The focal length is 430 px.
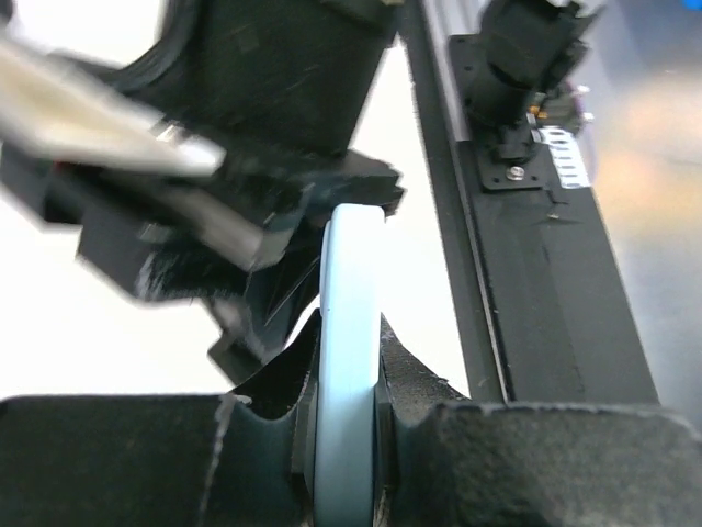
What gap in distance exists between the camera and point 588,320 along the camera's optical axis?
14.90 inches

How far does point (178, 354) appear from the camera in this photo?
34.7 cm

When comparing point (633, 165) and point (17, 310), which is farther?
point (633, 165)

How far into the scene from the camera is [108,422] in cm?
3.3

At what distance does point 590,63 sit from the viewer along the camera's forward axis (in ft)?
1.52

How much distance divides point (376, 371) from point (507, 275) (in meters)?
0.33

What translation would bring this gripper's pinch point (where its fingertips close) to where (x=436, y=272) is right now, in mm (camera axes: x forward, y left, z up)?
(235, -75, 15)

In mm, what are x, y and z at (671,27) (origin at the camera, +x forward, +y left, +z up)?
(487, -364, 276)

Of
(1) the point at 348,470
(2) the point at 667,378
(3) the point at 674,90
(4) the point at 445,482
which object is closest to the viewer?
(4) the point at 445,482

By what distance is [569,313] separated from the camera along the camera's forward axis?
380mm

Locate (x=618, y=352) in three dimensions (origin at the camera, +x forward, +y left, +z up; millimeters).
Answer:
(372, -231, -72)

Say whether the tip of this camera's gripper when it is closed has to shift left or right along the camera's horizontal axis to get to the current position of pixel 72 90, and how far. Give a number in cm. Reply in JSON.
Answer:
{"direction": "left", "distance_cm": 5.4}

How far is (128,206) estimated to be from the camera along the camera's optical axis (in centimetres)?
10.5

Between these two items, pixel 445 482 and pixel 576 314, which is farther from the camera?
pixel 576 314

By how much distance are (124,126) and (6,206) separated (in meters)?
0.38

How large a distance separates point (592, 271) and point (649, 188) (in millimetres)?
118

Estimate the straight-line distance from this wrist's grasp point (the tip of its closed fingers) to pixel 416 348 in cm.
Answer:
22.7

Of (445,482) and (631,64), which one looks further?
(631,64)

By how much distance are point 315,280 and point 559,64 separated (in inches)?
12.05

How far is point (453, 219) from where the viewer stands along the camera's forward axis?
1.315 ft

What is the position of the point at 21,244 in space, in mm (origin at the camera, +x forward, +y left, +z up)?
(362, 282, 22)

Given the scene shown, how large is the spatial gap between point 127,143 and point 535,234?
38.0 cm

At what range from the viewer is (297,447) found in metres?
0.06

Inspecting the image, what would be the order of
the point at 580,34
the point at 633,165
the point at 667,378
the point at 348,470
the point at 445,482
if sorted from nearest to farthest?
the point at 445,482
the point at 348,470
the point at 580,34
the point at 667,378
the point at 633,165

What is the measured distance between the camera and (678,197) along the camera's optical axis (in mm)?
424

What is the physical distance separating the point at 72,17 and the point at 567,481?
563 millimetres

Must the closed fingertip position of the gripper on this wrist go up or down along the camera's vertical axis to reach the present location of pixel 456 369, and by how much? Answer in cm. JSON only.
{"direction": "down", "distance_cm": 6.6}
